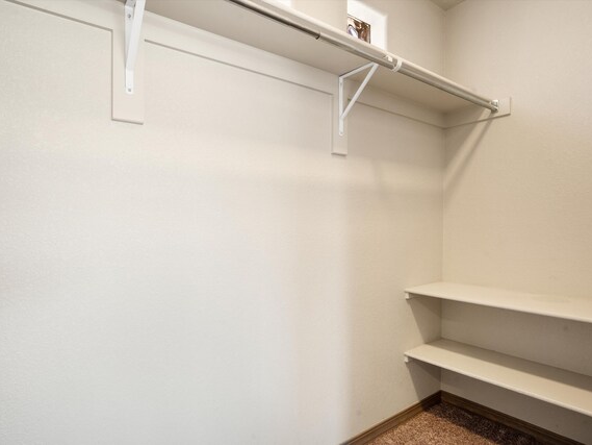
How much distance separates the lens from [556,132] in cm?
187

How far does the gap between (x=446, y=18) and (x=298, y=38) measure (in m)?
1.67

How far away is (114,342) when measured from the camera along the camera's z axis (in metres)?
1.17

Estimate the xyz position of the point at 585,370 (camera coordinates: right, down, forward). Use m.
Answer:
(1.56, 0.80, 1.77)

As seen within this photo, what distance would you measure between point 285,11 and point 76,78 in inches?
29.4

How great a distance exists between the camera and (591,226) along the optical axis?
1.76 metres

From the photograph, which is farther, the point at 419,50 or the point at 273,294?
the point at 419,50

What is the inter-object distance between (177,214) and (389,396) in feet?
5.60

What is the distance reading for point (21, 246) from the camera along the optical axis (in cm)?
102

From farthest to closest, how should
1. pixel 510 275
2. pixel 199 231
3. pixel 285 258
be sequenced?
1. pixel 510 275
2. pixel 285 258
3. pixel 199 231

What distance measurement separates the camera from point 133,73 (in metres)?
1.18

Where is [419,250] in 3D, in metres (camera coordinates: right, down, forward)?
(0.85, 0.19, 2.26)

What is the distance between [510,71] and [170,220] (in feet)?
7.22

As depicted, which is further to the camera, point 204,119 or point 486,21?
point 486,21

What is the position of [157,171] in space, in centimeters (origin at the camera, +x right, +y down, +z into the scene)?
(-52, -19, 125)

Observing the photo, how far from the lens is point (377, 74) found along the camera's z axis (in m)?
1.70

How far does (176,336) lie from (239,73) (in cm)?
113

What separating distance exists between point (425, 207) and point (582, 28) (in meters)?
1.26

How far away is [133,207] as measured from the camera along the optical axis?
121 cm

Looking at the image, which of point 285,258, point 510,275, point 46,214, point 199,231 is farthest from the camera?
point 510,275

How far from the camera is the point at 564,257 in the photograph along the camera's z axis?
1.86 meters

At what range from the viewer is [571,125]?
5.96ft
